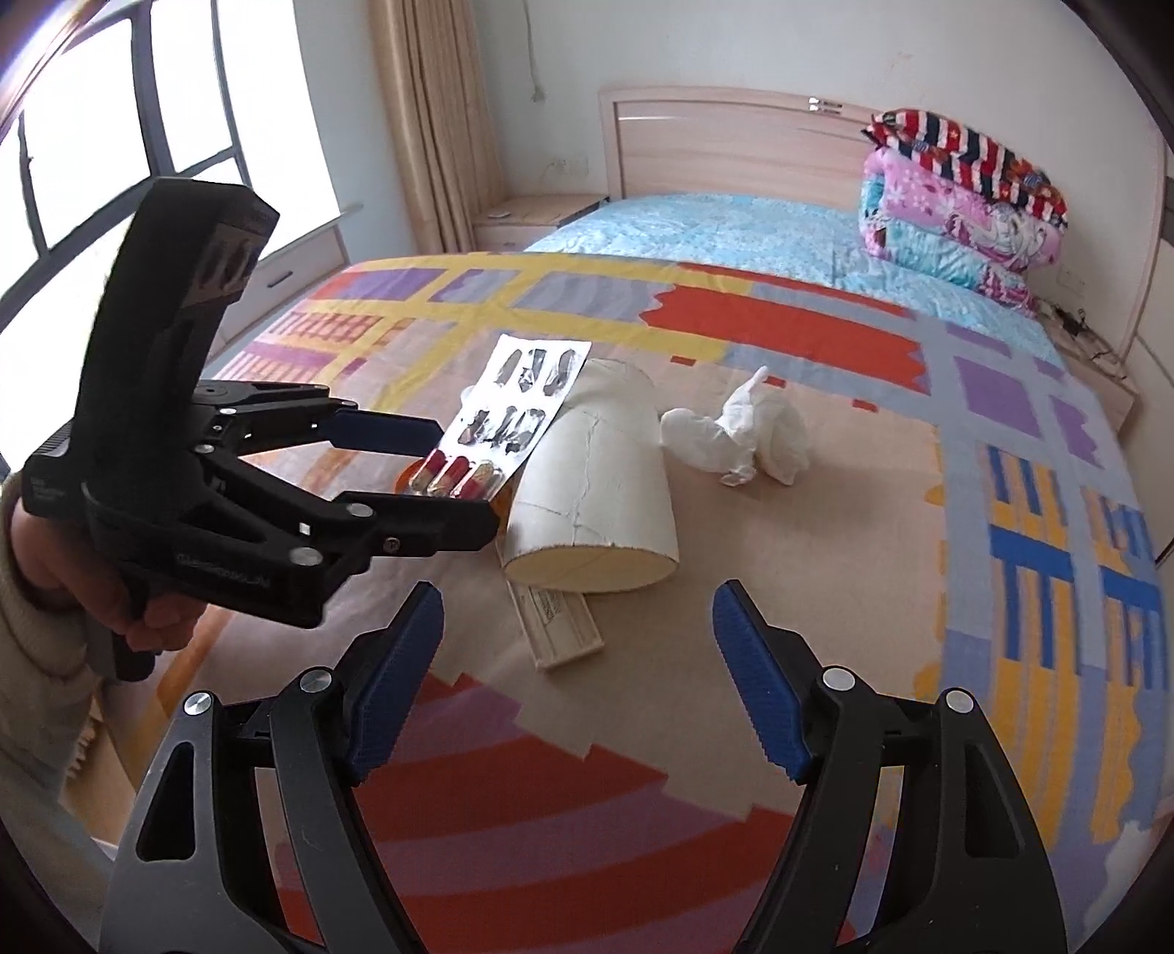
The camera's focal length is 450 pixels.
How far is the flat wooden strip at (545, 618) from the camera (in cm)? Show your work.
Real size ≈ 2.4 cm
Edges: (522, 627), (587, 604)
Size in the image = √((587 − 522)² + (627 − 604)²) = 69 px
Depth = focal length × real size / size in the image = 450 × 2.4 / 69 = 15.7 cm
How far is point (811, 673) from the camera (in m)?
0.077
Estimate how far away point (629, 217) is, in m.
1.342
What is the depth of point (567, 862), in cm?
9.6
